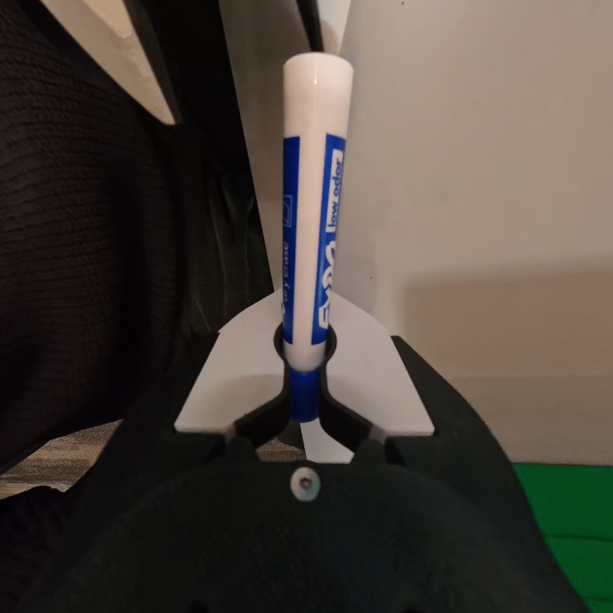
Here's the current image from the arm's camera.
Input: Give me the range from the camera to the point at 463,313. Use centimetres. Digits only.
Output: 16.0
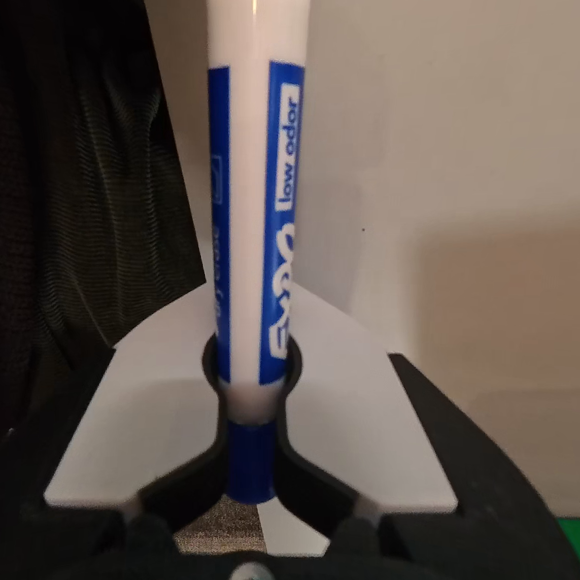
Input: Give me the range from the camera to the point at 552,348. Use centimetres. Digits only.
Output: 17.1
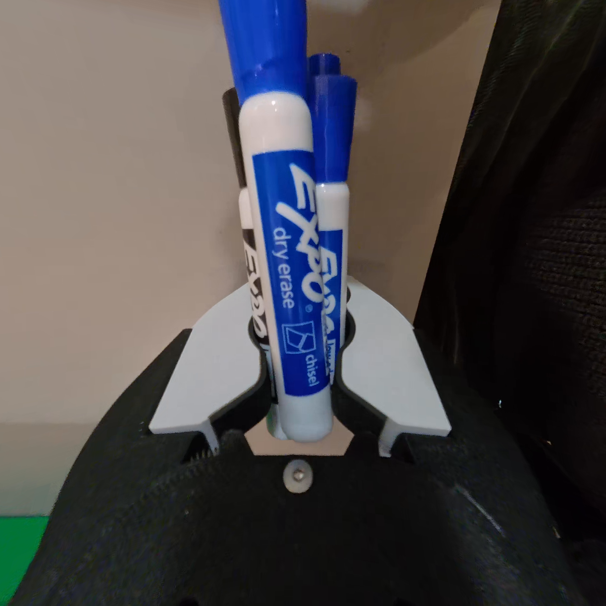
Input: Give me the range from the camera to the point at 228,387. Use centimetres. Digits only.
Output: 7.2
